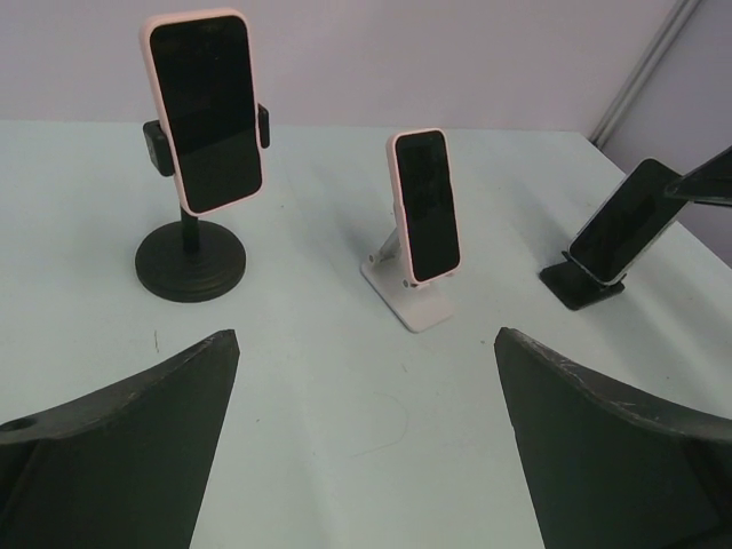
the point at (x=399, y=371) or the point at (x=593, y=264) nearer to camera The point at (x=399, y=371) is the nearer one.
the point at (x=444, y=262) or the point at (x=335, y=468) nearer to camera The point at (x=335, y=468) is the nearer one.
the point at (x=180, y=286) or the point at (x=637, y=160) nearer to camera The point at (x=180, y=286) is the nearer one.
